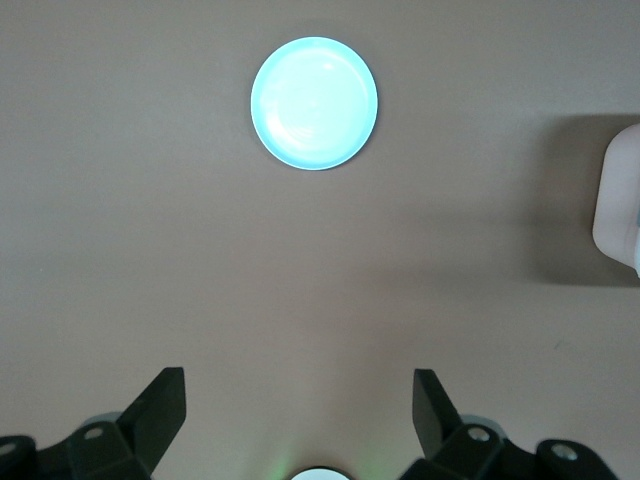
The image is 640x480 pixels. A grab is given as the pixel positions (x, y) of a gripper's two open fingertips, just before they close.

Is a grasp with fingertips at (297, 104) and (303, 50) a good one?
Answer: No

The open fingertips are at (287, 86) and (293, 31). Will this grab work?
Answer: No

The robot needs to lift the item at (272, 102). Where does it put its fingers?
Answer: [[342, 89], [375, 68]]

